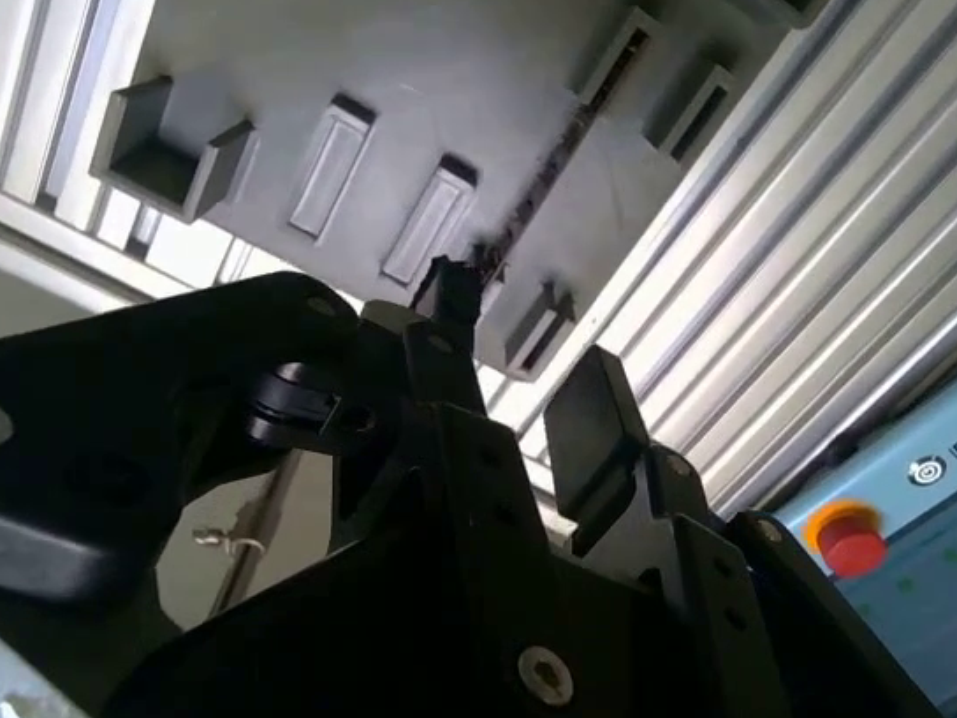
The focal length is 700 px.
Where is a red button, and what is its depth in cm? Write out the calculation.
Location: (852, 546)
Endpoints: (840, 517), (863, 572)
Apparent span = √((863 - 840)² + (572 - 517)²) = 60 px
Actual span ≈ 2.9 cm
Distance from the camera = focal length · actual span / apparent span = 700 · 2.9 / 60 = 33.8 cm
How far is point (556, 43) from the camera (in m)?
0.259
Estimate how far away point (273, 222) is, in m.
0.292
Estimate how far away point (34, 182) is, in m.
0.292
